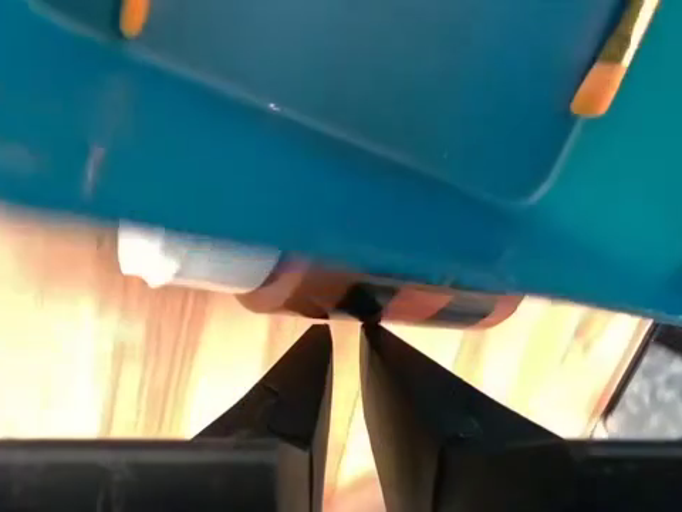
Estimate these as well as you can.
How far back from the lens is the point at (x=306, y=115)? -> Approximately 0.103 metres
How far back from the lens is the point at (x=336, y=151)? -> Approximately 0.108 metres
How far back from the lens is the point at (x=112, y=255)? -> Approximately 0.090 metres
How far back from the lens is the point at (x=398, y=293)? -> Approximately 0.105 metres
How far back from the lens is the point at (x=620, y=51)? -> Approximately 0.151 metres
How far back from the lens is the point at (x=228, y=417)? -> Approximately 0.062 metres
